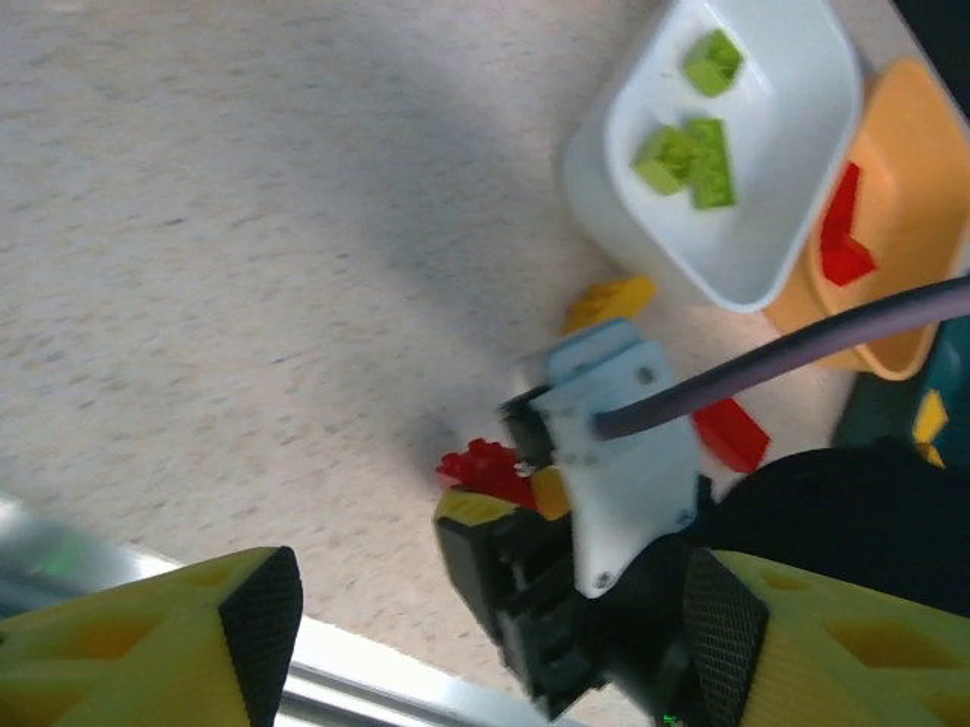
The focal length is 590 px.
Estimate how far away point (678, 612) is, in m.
0.17
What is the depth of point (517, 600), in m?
0.19
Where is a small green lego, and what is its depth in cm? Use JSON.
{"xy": [713, 64], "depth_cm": 40.8}
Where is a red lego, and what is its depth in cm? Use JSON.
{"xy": [729, 432], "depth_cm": 40.8}
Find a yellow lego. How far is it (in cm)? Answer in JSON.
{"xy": [622, 299], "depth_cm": 35.2}
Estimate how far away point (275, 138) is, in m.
0.29
